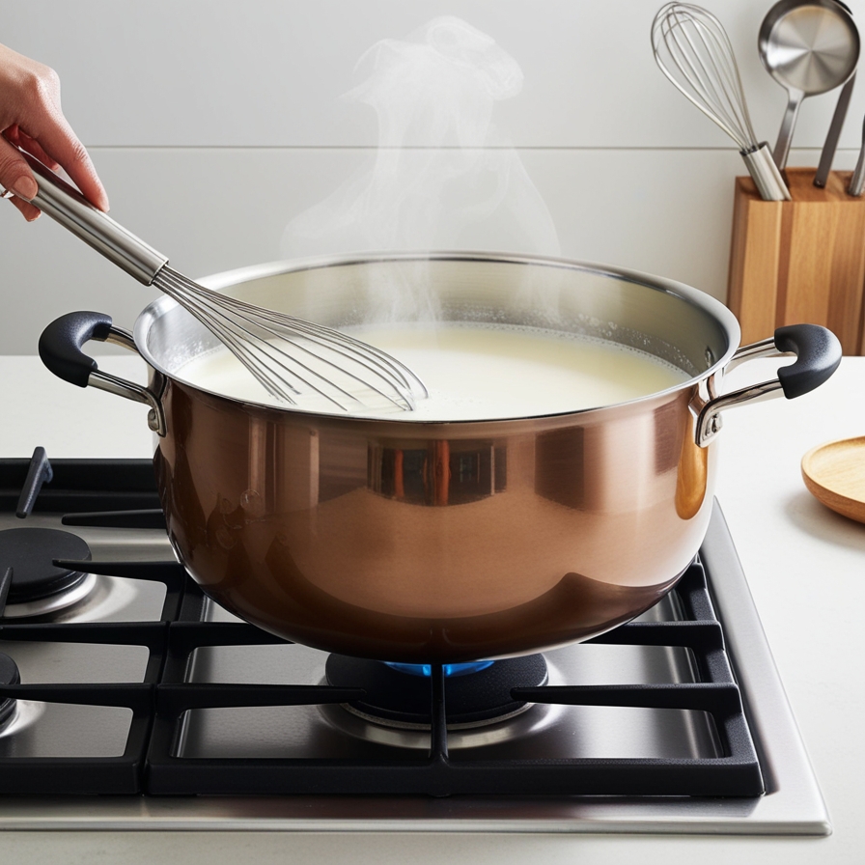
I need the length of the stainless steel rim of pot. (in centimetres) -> Around 31.0 cm, longest side.
